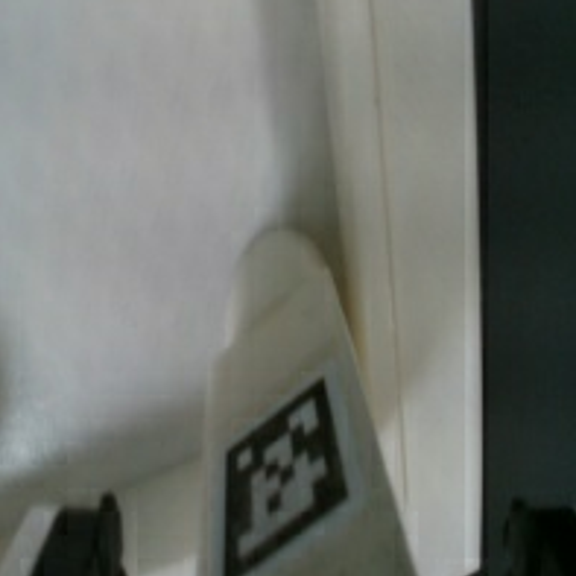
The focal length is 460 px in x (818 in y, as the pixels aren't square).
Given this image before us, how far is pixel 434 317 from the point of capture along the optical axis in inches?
4.38

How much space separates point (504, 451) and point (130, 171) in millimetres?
129

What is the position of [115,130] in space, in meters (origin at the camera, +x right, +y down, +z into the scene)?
(-0.044, -0.023, 0.118)

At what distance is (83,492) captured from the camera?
0.139 m

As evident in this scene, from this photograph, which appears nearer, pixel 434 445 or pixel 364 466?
pixel 364 466

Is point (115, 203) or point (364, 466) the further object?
point (115, 203)

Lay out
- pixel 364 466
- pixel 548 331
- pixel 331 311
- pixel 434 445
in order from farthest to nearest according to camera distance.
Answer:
pixel 548 331
pixel 434 445
pixel 331 311
pixel 364 466

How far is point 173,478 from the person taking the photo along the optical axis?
0.140m

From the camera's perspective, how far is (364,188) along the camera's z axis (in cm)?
10.3

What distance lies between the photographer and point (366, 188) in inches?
4.07

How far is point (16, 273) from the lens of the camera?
12.3 centimetres

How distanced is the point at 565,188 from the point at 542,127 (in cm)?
1.4

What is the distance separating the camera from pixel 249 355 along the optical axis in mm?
102

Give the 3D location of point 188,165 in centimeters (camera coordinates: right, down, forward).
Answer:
(-2.6, -1.8, 12.2)

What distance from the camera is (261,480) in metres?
0.079

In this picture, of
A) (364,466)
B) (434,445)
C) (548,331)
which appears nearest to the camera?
(364,466)

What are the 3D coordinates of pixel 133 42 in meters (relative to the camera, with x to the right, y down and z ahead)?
(-0.038, -0.034, 0.114)

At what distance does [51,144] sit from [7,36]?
1.7 centimetres

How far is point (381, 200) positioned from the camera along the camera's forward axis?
0.104m

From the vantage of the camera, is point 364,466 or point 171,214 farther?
point 171,214

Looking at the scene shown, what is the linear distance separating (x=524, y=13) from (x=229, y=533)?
0.363 ft

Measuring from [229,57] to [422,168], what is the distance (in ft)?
0.166
